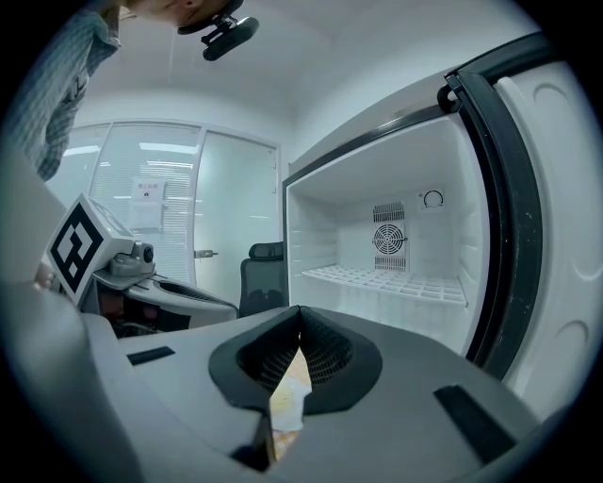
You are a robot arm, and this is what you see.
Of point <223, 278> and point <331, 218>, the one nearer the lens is point <331, 218>.
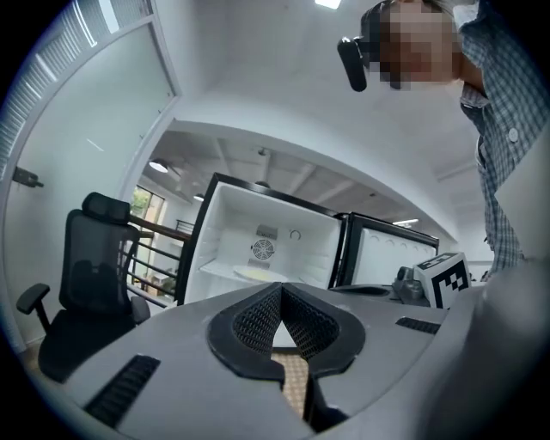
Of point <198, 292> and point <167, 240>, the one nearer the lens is point <198, 292>.
